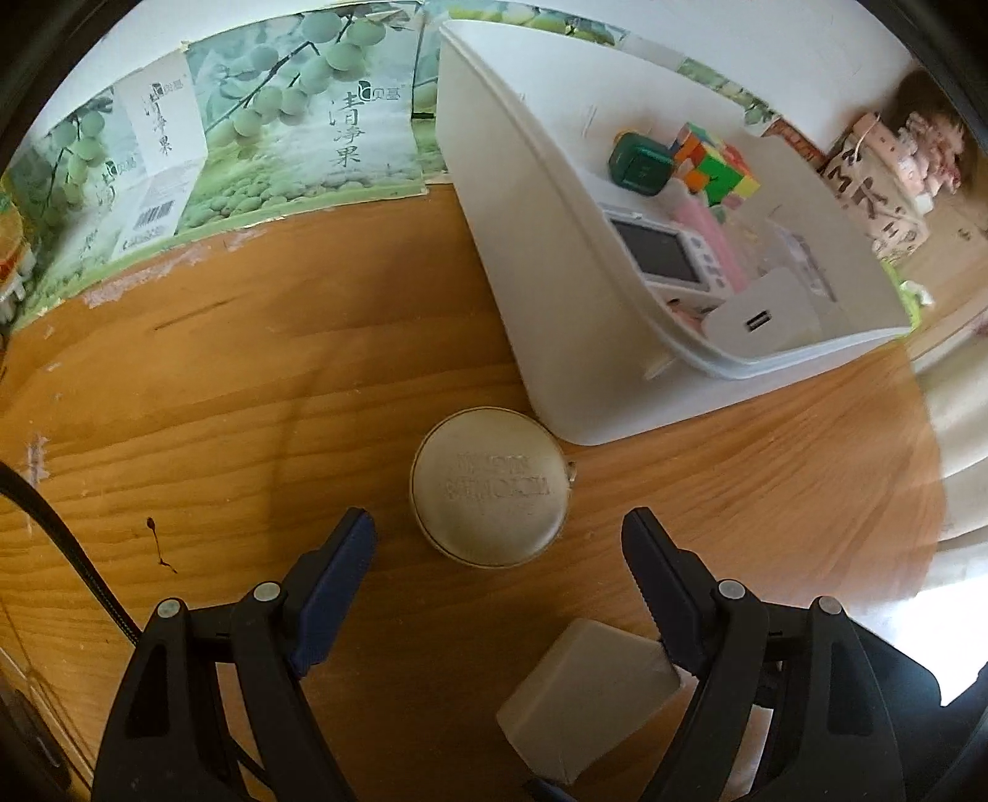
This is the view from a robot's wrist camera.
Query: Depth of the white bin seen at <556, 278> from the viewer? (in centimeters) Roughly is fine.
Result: 9 centimeters
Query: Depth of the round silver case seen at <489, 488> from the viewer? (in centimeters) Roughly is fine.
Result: 12 centimeters
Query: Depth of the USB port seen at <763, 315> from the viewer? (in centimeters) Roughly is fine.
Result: 13 centimeters
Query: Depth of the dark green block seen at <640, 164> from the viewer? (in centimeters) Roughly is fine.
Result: 20 centimeters
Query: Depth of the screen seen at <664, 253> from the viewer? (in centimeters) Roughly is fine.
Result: 16 centimeters
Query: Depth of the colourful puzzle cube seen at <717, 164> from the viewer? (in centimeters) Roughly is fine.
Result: 19 centimeters
